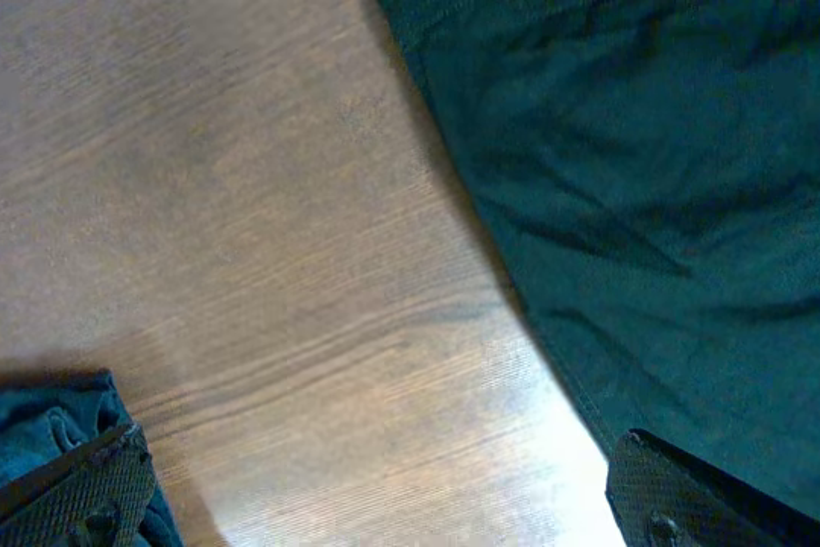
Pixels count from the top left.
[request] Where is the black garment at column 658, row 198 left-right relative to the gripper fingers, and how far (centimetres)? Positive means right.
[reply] +14.1
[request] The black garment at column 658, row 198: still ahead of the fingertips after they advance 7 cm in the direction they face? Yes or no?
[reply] yes
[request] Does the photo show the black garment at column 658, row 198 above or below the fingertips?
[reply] above
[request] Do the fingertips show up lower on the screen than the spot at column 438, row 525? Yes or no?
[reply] no
